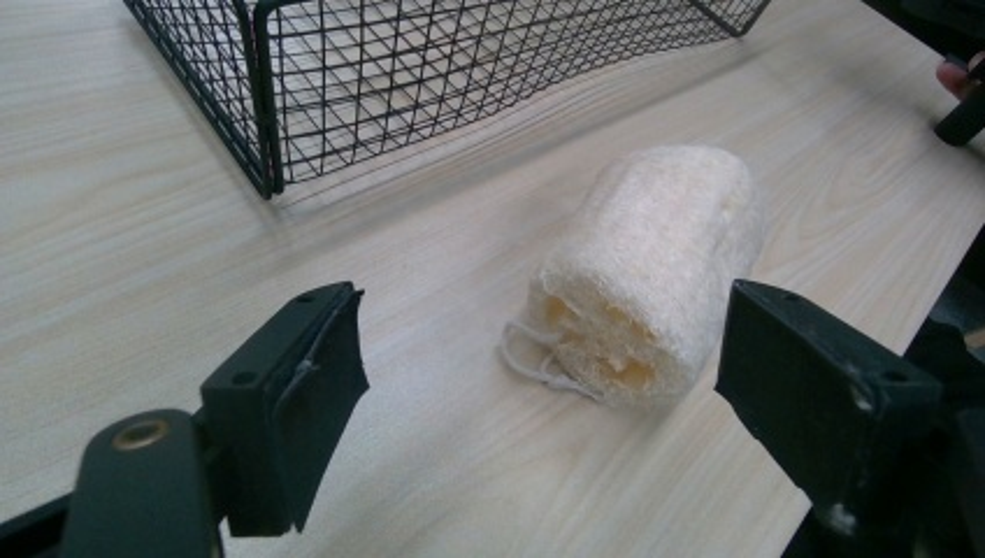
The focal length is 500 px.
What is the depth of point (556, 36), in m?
0.31
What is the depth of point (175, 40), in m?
0.22
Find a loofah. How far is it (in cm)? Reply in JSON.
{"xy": [649, 277], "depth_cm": 14.2}
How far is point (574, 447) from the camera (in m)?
0.17
